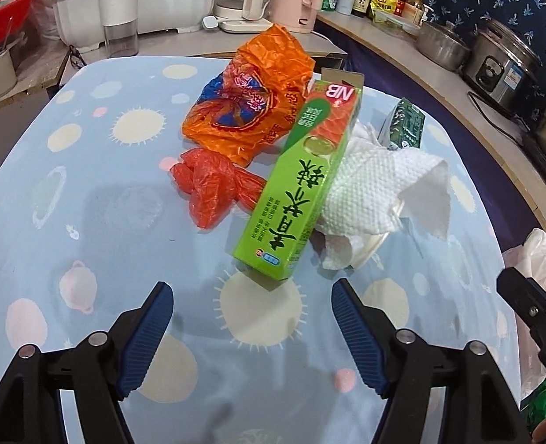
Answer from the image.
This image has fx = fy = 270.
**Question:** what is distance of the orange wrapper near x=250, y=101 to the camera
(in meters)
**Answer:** 0.212 m.

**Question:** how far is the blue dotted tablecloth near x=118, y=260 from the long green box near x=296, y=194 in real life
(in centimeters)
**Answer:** 14.4 cm.

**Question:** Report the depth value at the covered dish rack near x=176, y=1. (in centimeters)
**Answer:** 42.2 cm.

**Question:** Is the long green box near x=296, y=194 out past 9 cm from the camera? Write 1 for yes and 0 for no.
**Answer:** 1

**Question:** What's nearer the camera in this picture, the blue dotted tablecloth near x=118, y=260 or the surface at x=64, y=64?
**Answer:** The blue dotted tablecloth near x=118, y=260.

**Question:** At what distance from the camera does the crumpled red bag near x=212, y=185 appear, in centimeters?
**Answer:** 19.9 cm.

